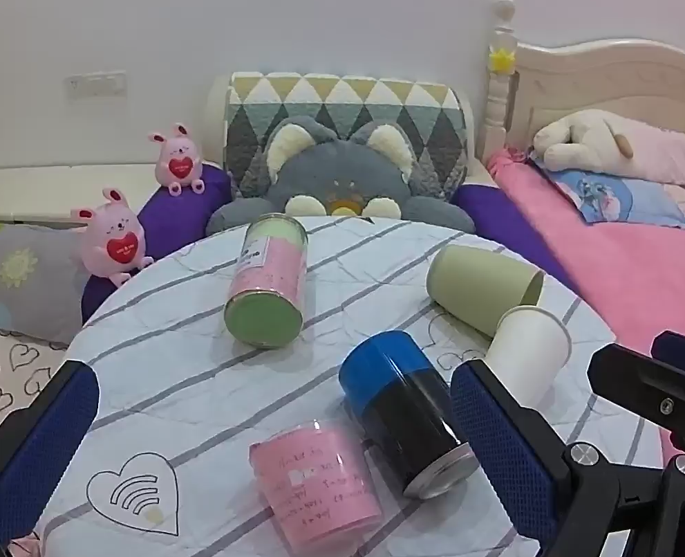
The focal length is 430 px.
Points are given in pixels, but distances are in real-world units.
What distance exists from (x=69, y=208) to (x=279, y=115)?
68.5cm

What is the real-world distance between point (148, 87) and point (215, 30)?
300mm

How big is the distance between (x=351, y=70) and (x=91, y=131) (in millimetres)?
932

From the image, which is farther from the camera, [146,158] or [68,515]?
[146,158]

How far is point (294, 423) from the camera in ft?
1.016

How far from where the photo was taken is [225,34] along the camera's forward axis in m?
1.101

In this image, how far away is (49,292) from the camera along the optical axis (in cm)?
85.8

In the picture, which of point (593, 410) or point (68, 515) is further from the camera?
point (593, 410)

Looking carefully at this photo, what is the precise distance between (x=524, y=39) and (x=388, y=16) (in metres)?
0.453

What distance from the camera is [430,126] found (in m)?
1.113

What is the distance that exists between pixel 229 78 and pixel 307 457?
3.809 feet

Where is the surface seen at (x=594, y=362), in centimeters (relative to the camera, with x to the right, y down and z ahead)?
(9.4, 3.2, 13.5)

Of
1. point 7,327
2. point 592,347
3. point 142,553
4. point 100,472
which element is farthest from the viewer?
point 7,327

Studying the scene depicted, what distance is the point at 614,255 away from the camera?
2.781 feet

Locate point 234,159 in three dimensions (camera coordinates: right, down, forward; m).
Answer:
(-0.288, -0.322, 1.097)

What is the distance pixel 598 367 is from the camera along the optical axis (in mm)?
134

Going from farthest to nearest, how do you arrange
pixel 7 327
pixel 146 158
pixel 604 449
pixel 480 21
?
pixel 146 158 > pixel 480 21 > pixel 7 327 > pixel 604 449

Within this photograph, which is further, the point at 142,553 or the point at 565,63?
the point at 565,63

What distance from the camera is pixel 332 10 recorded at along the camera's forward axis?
107.4 cm

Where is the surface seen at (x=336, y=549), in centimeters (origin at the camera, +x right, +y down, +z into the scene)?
(0.4, 17.1, 23.1)

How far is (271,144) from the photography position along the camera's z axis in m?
1.035

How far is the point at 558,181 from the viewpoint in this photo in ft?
3.628

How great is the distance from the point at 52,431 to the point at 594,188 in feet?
4.129
